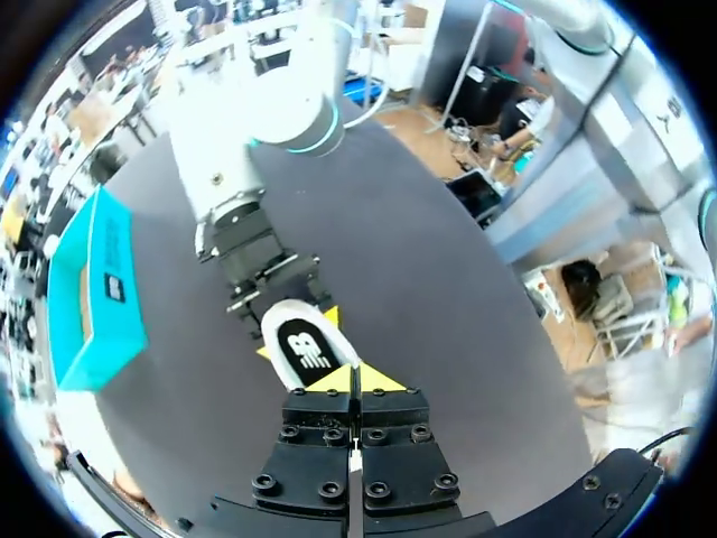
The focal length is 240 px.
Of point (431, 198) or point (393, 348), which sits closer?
point (393, 348)

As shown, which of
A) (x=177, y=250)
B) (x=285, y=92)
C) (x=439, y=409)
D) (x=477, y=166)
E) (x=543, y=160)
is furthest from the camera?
(x=477, y=166)

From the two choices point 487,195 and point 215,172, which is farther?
point 487,195

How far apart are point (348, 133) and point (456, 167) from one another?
126.4cm

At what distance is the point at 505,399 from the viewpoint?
11.92 inches

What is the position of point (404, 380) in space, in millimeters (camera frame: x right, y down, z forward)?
(70, 153, 315)

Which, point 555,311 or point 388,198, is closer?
point 388,198

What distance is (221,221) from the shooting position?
23.1cm

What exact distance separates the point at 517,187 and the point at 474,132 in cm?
137.3

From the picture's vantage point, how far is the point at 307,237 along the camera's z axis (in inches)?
14.77

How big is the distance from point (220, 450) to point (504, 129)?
2218mm

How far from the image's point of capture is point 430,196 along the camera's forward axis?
16.10 inches

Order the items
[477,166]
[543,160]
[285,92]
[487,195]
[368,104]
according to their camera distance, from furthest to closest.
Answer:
[477,166], [368,104], [487,195], [543,160], [285,92]

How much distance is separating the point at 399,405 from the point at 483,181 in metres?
1.181

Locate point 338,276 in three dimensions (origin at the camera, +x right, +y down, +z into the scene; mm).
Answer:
(-27, 3, 357)

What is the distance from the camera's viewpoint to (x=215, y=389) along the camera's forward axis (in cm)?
29.4

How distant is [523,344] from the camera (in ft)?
1.088

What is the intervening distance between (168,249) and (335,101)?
52.3 centimetres

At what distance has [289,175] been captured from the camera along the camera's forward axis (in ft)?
1.352

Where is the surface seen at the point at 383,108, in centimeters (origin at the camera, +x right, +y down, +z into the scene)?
(22.0, -134.8, 157.0)

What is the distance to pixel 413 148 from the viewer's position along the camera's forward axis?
1.440m

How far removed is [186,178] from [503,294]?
0.504m

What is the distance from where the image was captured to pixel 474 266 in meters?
0.372
